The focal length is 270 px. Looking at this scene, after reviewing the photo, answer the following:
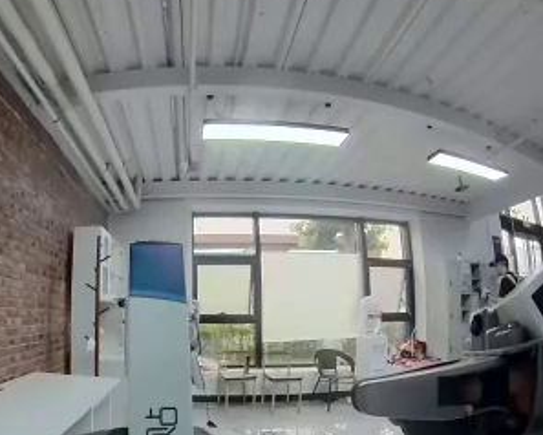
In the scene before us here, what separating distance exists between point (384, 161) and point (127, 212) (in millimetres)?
3331

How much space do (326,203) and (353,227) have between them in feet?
2.13

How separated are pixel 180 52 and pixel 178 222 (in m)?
2.15

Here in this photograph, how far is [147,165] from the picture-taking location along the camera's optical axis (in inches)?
124.44

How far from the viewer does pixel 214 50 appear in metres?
1.95

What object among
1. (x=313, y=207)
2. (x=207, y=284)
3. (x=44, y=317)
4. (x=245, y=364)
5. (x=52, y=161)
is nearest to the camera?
(x=44, y=317)

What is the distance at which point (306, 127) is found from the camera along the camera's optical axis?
7.574ft

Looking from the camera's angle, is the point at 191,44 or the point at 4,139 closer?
the point at 4,139

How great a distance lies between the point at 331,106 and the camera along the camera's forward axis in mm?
2710

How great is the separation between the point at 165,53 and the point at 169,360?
225.3 cm

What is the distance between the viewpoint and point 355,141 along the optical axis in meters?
3.30

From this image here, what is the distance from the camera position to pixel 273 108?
2644 millimetres

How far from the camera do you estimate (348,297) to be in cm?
424.7

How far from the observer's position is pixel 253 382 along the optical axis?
2.98 meters

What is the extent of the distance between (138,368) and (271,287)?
3.95 meters

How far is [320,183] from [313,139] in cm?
185.4

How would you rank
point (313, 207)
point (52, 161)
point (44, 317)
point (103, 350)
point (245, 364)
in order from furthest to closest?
point (313, 207) → point (245, 364) → point (103, 350) → point (52, 161) → point (44, 317)

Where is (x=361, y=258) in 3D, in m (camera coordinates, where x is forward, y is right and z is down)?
(4.509, 1.393, 0.586)

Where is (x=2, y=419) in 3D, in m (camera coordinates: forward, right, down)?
(0.451, -0.859, 0.656)

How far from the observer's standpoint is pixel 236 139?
3029mm

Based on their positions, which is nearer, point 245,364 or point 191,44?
point 191,44

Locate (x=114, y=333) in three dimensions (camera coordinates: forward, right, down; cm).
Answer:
(224.9, -150.8, 112.4)
